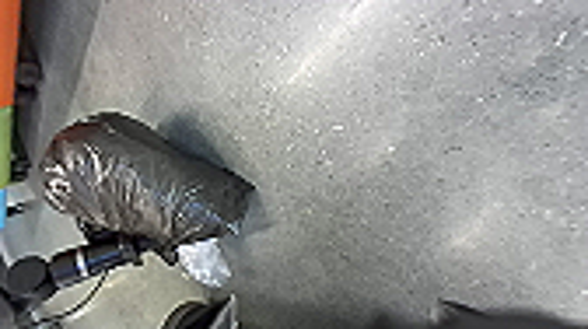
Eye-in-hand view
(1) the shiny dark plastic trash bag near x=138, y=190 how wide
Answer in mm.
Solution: About 148 mm
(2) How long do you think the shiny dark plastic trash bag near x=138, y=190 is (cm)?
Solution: About 29.2 cm
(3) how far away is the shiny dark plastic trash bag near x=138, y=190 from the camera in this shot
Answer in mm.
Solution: About 454 mm
